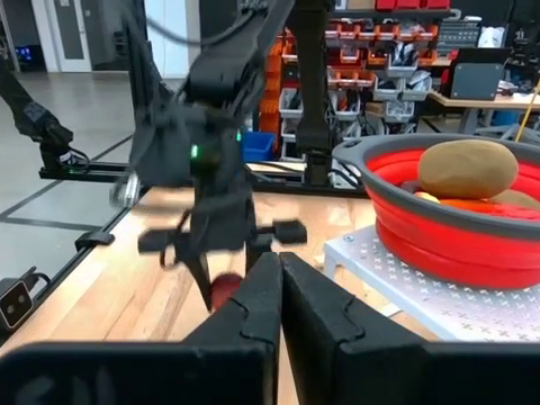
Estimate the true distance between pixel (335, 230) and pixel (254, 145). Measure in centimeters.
roughly 198.4 centimeters

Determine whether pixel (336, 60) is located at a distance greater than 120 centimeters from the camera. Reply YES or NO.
YES

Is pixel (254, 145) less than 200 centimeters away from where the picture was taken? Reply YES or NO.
NO

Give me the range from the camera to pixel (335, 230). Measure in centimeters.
roughly 64.3 centimeters

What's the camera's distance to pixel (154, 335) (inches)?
roughly 16.3 inches

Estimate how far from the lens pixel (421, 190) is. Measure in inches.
roughly 13.0 inches

